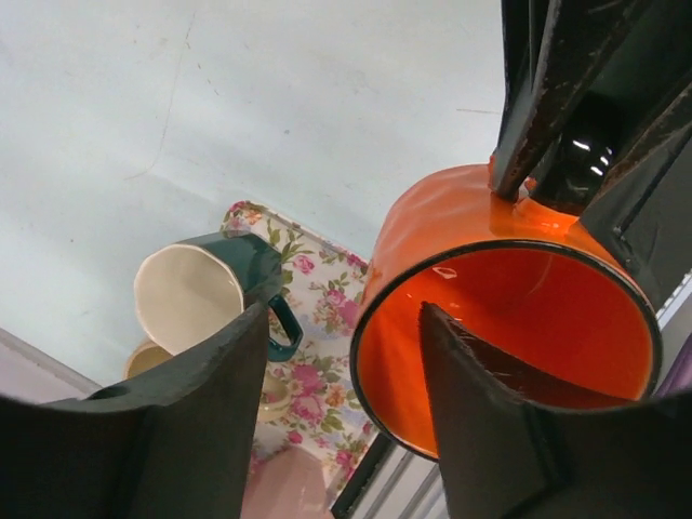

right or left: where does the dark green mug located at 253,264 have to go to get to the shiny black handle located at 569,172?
Right.

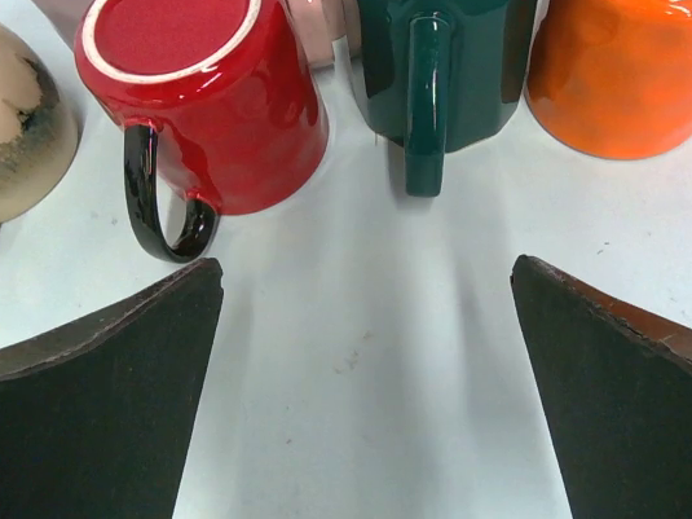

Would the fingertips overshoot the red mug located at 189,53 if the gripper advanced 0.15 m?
Yes.

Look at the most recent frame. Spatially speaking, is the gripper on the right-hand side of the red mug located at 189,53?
Yes.

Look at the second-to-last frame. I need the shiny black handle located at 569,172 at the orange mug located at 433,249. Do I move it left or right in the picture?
Left.

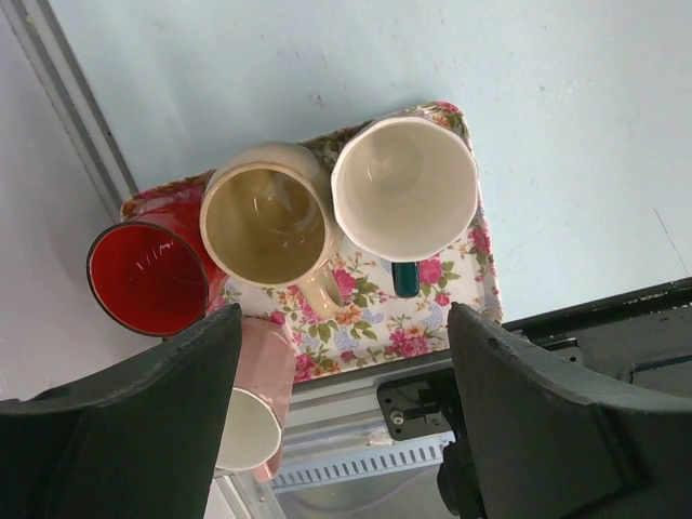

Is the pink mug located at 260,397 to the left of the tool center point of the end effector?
Yes.

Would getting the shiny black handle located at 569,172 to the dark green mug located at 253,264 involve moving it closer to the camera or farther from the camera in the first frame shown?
Farther.

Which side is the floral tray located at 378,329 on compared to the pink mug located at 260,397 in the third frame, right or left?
Right.

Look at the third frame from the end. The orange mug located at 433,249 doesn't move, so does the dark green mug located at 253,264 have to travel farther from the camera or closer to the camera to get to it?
Closer.

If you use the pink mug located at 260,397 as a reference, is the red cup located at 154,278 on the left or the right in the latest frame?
Left.

